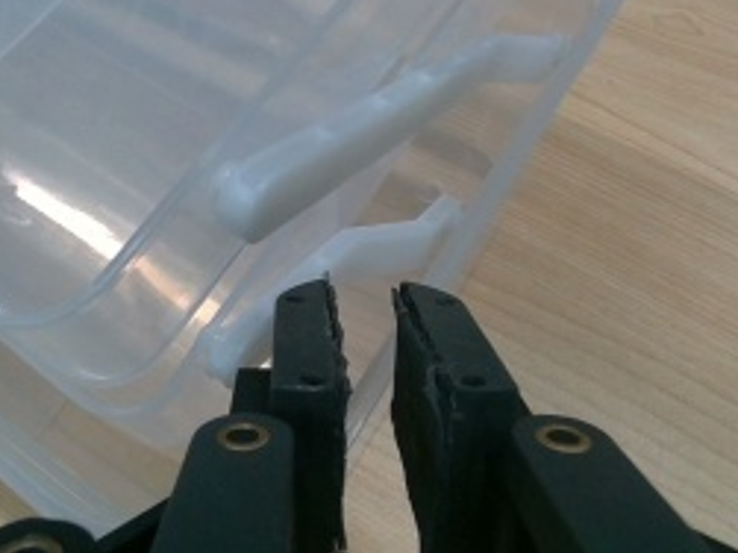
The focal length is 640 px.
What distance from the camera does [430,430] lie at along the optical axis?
82mm

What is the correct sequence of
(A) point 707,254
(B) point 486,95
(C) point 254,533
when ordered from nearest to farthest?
1. (C) point 254,533
2. (A) point 707,254
3. (B) point 486,95

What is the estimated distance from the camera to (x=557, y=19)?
295 mm

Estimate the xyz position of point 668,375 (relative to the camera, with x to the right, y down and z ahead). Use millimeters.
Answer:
(98, 33, 220)

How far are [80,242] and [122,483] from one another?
0.10 m

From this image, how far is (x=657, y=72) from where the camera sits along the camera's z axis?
0.929 feet

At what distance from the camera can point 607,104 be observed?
27.5 cm

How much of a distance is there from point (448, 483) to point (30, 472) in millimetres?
176

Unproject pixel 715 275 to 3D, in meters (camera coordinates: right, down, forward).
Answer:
(0.122, 0.000, 0.238)

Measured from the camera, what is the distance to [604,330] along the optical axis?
0.744 feet

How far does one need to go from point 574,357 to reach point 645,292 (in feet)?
0.12

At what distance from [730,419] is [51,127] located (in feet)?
0.91

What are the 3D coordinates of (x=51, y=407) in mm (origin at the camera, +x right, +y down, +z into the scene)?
(-111, 46, 212)

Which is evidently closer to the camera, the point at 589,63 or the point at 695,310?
the point at 695,310

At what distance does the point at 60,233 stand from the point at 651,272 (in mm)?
223

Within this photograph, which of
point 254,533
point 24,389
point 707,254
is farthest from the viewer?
point 707,254

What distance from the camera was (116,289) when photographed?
233 millimetres

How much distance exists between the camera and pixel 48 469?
7.90 inches

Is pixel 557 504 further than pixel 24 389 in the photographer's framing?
No

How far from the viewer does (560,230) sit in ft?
0.81

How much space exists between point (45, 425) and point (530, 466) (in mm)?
192

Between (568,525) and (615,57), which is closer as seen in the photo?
(568,525)

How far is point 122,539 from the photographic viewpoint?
63 millimetres
